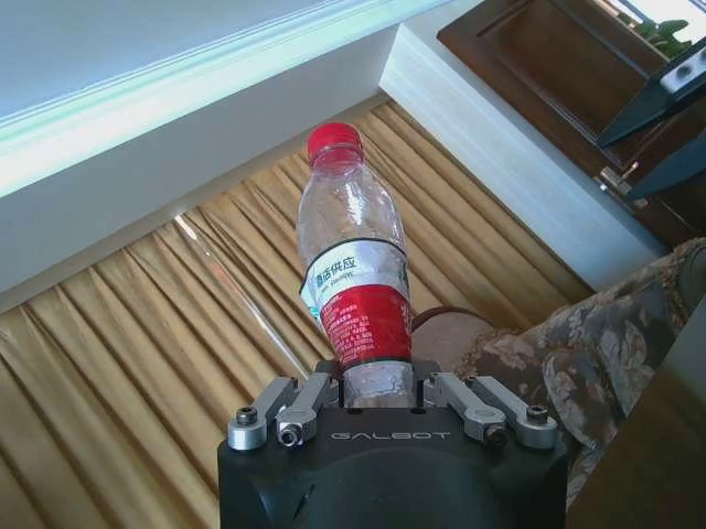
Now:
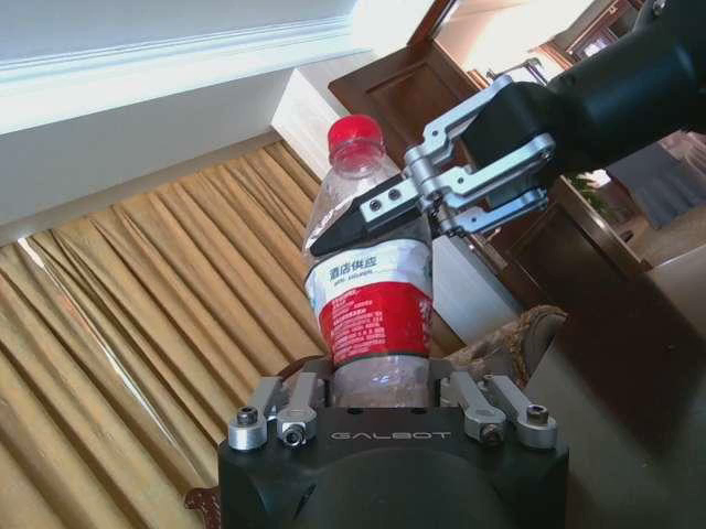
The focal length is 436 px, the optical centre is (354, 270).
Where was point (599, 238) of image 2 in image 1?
out of view
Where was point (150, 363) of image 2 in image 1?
[289, 319]
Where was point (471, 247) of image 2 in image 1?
[603, 187]
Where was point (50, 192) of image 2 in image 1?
[198, 172]
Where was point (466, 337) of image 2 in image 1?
[596, 285]
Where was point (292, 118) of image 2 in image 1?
[400, 75]
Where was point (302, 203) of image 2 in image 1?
[414, 163]
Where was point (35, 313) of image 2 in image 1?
[195, 279]
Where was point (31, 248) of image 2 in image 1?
[185, 224]
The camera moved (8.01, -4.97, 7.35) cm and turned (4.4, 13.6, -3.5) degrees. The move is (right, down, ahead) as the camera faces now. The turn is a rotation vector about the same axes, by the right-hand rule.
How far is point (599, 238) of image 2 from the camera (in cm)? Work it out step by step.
Match in image 1: out of view, so can't triangulate
Depth by eye ≈ 234.9 cm
